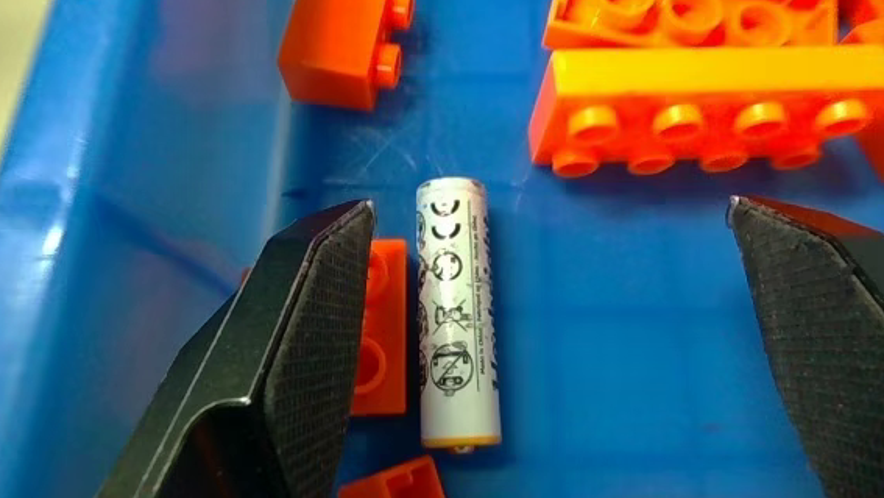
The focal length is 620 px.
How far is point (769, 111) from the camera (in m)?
0.111
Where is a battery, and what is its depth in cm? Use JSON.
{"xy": [456, 314], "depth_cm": 10.9}
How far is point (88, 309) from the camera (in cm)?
6.6
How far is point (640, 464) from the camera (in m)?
0.110
